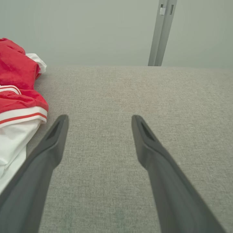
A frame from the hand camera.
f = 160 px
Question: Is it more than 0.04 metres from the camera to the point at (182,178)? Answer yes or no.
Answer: yes

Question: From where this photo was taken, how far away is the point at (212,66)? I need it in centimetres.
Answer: Maybe 80.8 centimetres.

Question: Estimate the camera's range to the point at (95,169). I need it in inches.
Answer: Roughly 7.4 inches from the viewpoint.

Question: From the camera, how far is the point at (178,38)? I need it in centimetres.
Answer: Looks like 71.8 centimetres.

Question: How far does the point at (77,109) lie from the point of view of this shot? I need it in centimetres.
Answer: 26.5 centimetres, roughly.

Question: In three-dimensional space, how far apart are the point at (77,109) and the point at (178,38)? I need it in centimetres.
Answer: ~65.3 centimetres

